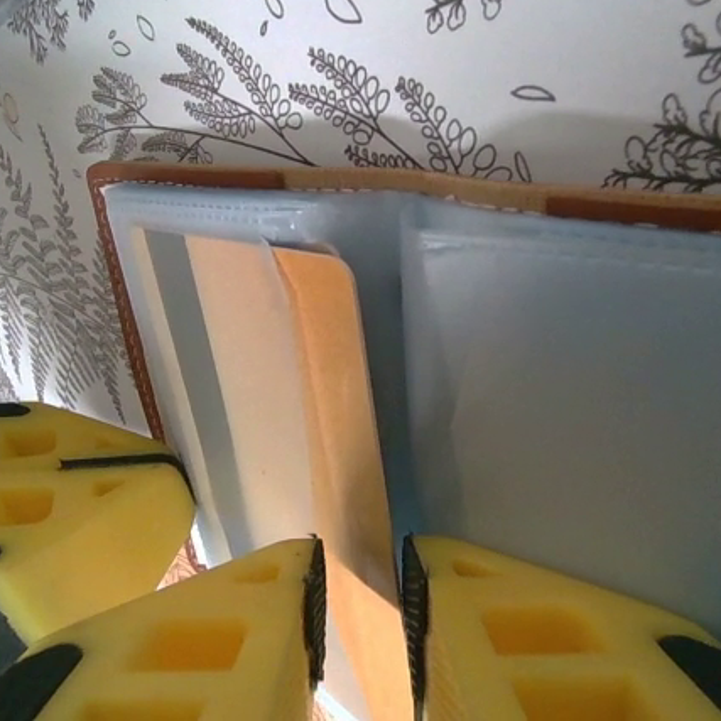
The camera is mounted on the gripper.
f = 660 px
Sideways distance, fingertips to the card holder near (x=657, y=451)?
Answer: right 1.1 inches
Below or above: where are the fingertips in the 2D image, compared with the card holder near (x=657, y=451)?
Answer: below
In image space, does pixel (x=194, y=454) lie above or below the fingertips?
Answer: above
